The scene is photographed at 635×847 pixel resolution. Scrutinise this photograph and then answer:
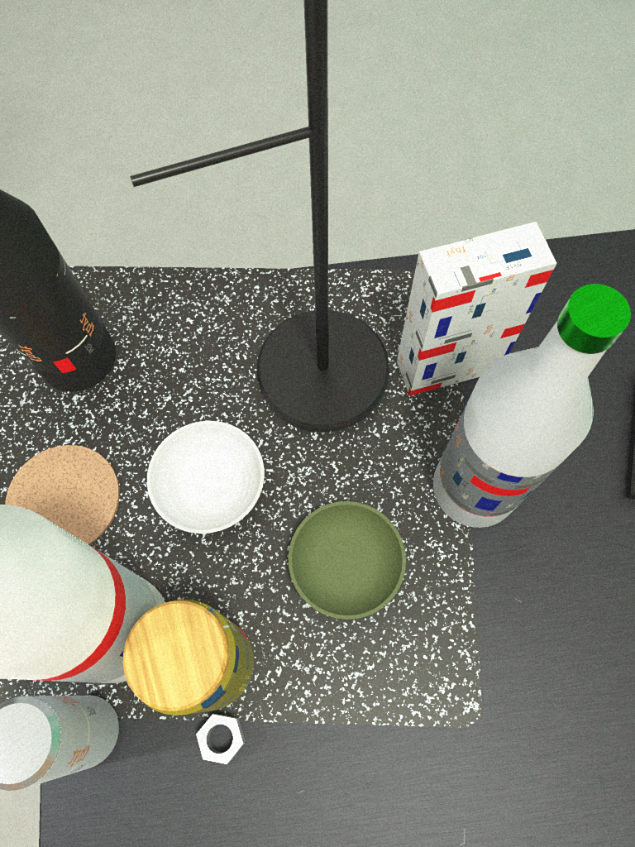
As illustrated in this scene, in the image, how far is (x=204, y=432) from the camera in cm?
61.2

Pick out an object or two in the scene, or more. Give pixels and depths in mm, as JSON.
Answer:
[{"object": "bottle", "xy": [527, 413], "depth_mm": 401}, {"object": "can", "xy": [53, 737], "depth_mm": 418}]

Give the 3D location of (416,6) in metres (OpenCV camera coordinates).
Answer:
(0.290, -1.226, 2.001)

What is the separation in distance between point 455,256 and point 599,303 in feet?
0.569

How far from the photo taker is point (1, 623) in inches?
12.70

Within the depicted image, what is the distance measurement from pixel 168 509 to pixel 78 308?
18.6 centimetres

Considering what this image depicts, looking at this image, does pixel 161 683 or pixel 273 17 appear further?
pixel 273 17

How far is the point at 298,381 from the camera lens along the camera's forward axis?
25.03 inches

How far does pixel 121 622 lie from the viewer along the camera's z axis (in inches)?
17.36

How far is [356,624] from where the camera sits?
56.8 centimetres

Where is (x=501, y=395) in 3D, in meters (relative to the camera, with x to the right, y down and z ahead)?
(0.112, -0.017, 0.413)

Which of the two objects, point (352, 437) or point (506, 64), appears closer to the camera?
point (352, 437)

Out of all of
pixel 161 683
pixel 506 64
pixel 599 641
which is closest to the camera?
pixel 161 683

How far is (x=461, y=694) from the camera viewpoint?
54.7 centimetres

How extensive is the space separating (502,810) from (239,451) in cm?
35.5

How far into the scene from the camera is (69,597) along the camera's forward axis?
0.352 metres

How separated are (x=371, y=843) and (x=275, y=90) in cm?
185.8

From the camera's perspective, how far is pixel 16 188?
1777mm
